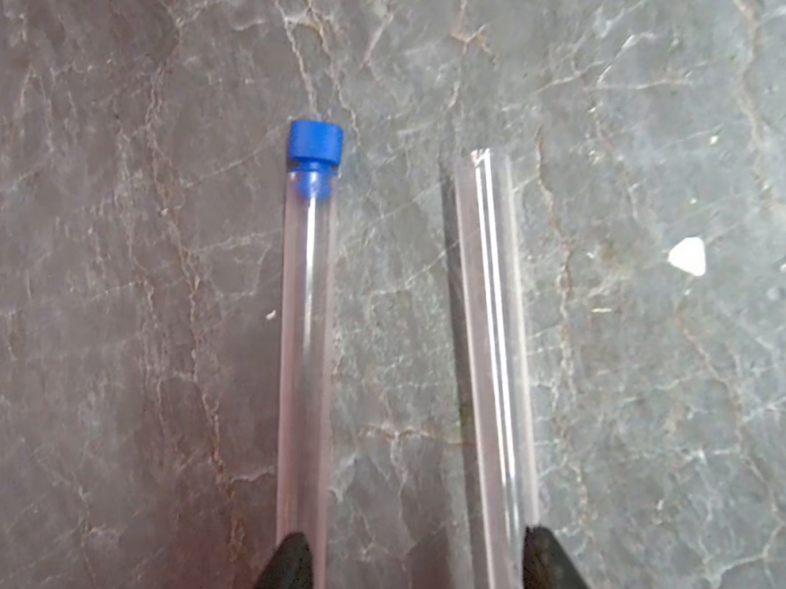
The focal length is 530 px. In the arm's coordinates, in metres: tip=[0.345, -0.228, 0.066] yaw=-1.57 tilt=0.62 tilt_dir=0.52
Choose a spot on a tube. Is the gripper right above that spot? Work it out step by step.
Tube: at (483, 181)
Going straight down, the gripper lands at: (487, 463)
Gap right in the picture ≈ -0.001 m
Gap up in the picture ≈ 0.073 m
Picture right, in the arm's axes = (cos(yaw), sin(yaw)) = (cos(-1.57), sin(-1.57)) = (0.001, -1.000)
Picture up, in the arm's axes = (-sin(yaw), cos(yaw)) = (1.000, 0.001)
Move = gap right × picture right + gap up × picture up = -0.001 × (0.001, -1.000) + 0.073 × (1.000, 0.001) = (0.073, 0.001) m
New position = tip + move = (0.345, -0.228) + (0.073, 0.001) = (0.418, -0.227) m
Length of the move = √(0.073² + 0.001²) = 0.073 m
Lined up (within 0.02 m)? 0.073 ≥ 0.02, so no
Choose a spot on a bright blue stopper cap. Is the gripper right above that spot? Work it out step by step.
Bright blue stopper cap: at (314, 147)
Going straight down, the gripper lands at: (487, 463)
Gap right in the picture ≈ -0.046 m
Gap up in the picture ≈ 0.082 m
Picture right, in the arm's axes = (cos(yaw), sin(yaw)) = (cos(-1.57), sin(-1.57)) = (0.001, -1.000)
Picture up, in the arm's axes = (-sin(yaw), cos(yaw)) = (1.000, 0.001)
Move = gap right × picture right + gap up × picture up = -0.046 × (0.001, -1.000) + 0.082 × (1.000, 0.001) = (0.082, 0.046) m
New position = tip + move = (0.345, -0.228) + (0.082, 0.046) = (0.427, -0.182) m
Length of the move = √(0.082² + 0.046²) = 0.094 m
Lined up (within 0.02 m)? 0.094 ≥ 0.02, so no
